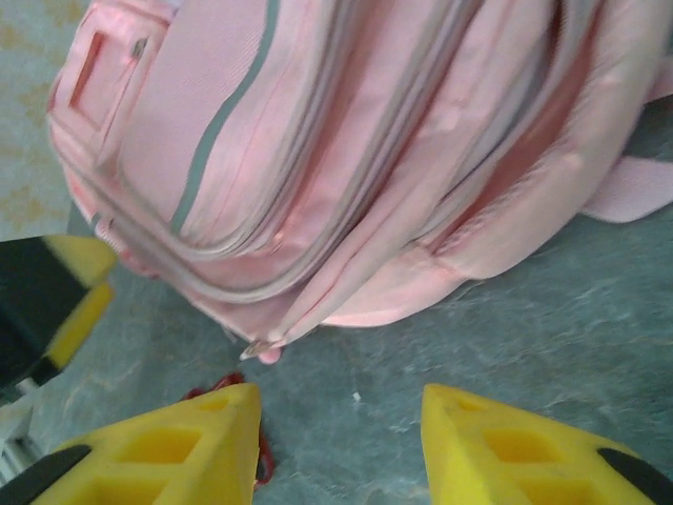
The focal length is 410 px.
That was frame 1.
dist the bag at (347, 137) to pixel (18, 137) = 57.5 cm
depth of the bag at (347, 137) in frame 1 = 16.9 cm
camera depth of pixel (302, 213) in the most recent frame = 17.7 cm
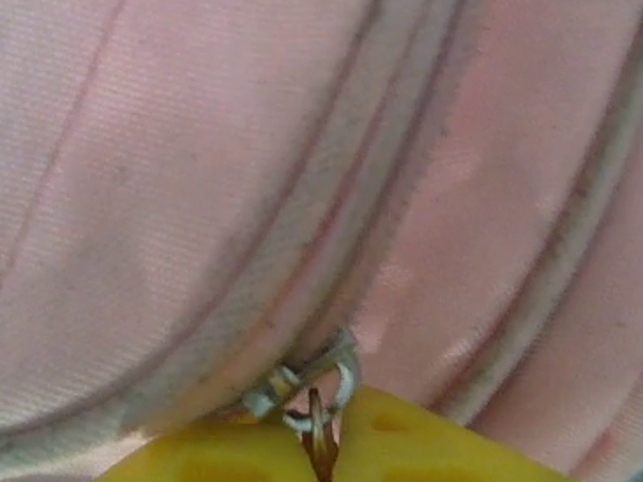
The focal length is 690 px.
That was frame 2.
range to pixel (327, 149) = 8.3 cm
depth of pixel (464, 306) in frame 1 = 19.7 cm
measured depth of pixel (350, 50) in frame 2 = 8.0 cm
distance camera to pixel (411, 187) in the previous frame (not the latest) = 15.6 cm
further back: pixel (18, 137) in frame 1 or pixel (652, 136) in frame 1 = pixel (18, 137) in frame 1
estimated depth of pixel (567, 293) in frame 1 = 17.0 cm
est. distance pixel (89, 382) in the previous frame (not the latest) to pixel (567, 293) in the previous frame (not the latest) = 46.2 cm
